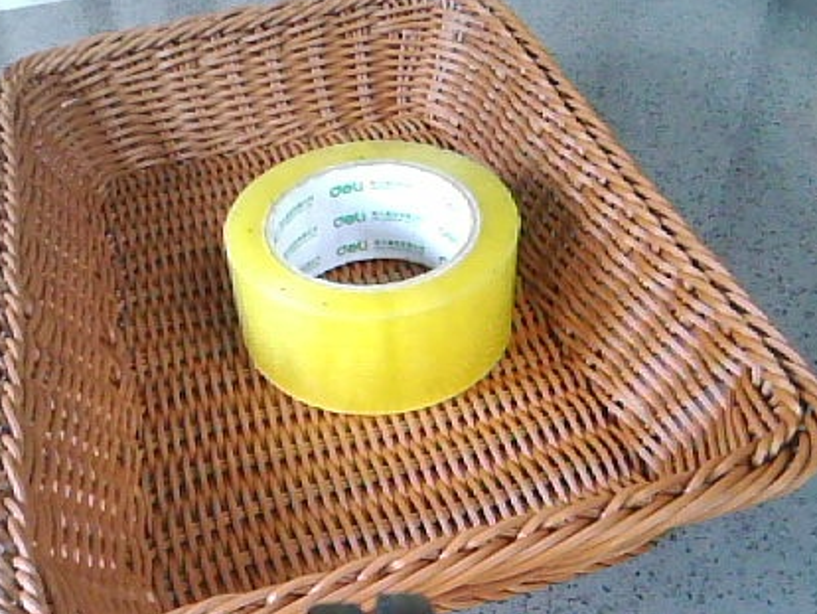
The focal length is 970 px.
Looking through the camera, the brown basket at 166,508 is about 33 cm away.
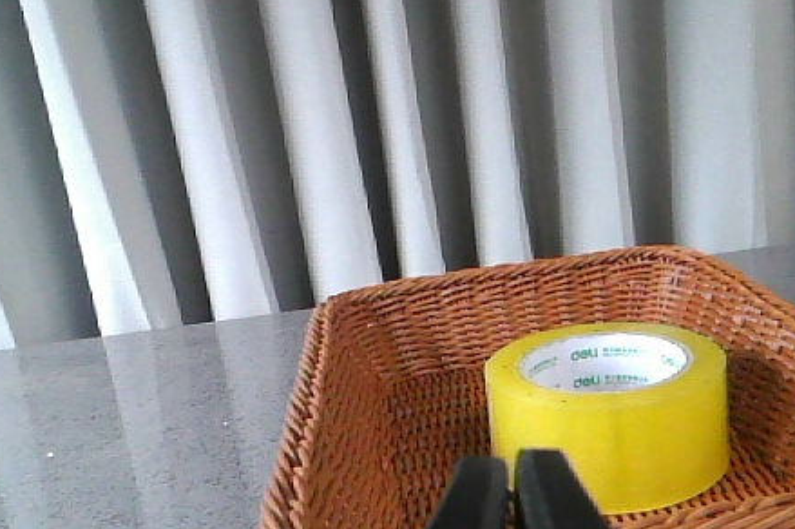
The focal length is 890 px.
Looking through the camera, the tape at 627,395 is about 36 cm away.
